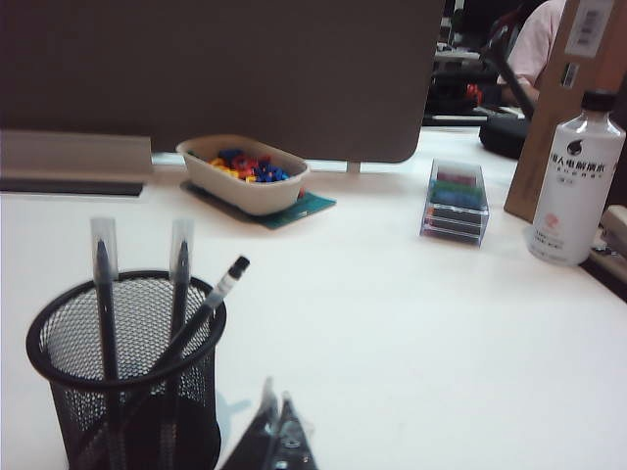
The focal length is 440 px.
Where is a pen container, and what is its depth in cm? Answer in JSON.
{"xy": [162, 433], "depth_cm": 21.9}
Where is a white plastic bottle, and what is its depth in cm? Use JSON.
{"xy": [589, 142], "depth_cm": 45.5}
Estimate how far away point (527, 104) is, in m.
0.65
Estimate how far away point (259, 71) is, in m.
0.65
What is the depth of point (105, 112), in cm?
65.5
